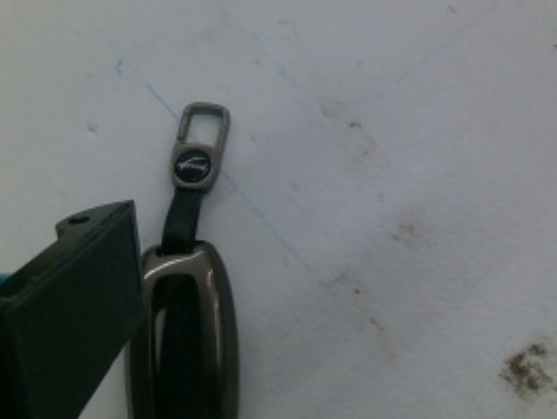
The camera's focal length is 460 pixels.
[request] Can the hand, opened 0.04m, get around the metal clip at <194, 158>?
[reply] yes
